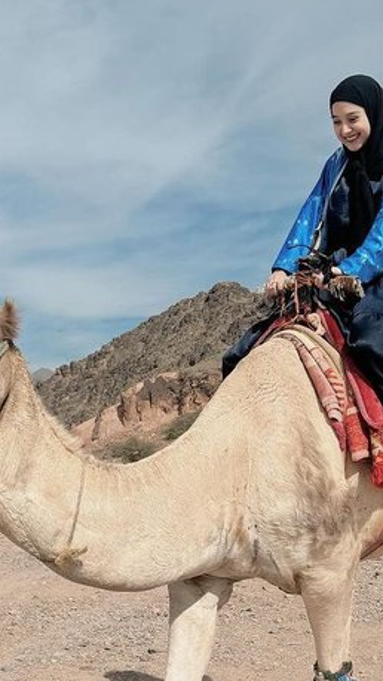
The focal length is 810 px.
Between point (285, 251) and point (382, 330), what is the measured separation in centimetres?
85

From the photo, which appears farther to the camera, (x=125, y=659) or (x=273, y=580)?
(x=125, y=659)

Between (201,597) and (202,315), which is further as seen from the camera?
(202,315)

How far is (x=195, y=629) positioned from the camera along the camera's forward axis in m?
3.32

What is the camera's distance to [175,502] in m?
3.01

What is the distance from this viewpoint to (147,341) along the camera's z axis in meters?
60.3

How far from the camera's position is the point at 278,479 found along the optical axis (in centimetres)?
324

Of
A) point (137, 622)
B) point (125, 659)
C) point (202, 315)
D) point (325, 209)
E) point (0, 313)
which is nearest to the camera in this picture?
point (0, 313)

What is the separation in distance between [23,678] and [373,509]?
3294mm

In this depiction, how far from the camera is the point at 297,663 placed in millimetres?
6509

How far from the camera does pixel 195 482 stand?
310 cm

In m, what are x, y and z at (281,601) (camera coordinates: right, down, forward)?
(0.99, 2.87, 8.76)

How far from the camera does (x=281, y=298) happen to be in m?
4.06

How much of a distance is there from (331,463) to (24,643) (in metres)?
4.29

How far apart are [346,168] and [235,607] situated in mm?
5606

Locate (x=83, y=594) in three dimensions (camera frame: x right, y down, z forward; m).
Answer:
(-1.14, 2.70, 8.40)

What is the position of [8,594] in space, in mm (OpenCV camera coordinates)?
(-1977, 2733, 8487)

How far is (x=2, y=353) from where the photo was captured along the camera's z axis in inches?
110

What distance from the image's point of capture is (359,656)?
6623 mm

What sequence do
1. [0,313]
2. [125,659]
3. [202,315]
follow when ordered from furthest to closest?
[202,315] → [125,659] → [0,313]

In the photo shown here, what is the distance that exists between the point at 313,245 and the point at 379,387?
99cm

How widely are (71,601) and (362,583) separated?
11.8 feet

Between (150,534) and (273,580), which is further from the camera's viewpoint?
(273,580)
